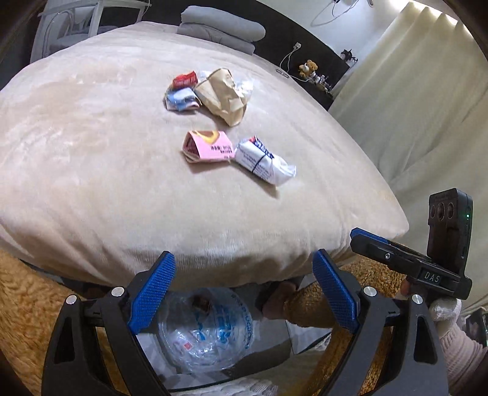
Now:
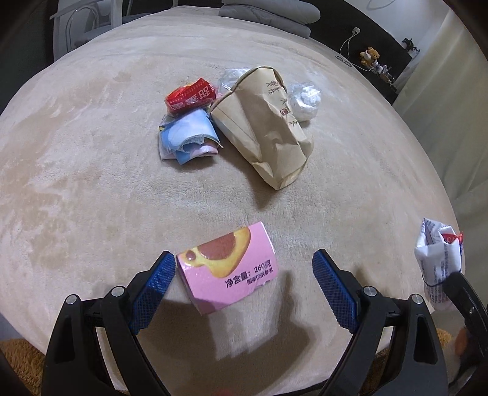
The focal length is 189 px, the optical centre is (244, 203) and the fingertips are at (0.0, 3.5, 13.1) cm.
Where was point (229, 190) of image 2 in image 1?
[205, 124]
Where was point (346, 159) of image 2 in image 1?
[269, 120]
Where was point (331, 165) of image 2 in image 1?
[259, 119]
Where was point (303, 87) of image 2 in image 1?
[242, 82]
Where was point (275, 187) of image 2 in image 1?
[228, 123]
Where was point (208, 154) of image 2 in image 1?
[193, 107]
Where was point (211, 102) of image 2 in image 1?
[195, 84]
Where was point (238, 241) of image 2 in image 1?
[213, 133]
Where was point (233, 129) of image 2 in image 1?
[207, 96]
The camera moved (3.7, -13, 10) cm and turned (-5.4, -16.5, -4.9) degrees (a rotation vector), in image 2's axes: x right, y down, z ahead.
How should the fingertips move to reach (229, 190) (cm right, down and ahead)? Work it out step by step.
Same point in image 1: (205, 124)
Lens distortion: too large to triangulate
Depth by eye ≈ 14.9 cm
Right of the camera = (x - centre x) * depth / focal length = (229 - 244) * 14.9 / 189 = -1.2 cm
Down from the camera = (y - centre y) * depth / focal length = (190 - 203) * 14.9 / 189 = -1.0 cm
From the fingertips = (right, down, depth) - fingertips = (-1.2, -1.0, 14.9) - (0.0, 3.5, 13.1) = (-1.2, -4.5, 1.8) cm
Between the fingers? no
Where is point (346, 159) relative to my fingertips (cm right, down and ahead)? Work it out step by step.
Same point in image 1: (269, 120)
Lens distortion: too large to triangulate
Depth by eye ≈ 18.9 cm
Right of the camera ≈ 11.5 cm
Down from the camera ≈ -5.0 cm
From the fingertips = (right, down, depth) - fingertips = (11.5, -5.0, 18.9) - (0.0, 3.5, 13.1) = (11.5, -8.5, 5.8) cm
Between the fingers? no
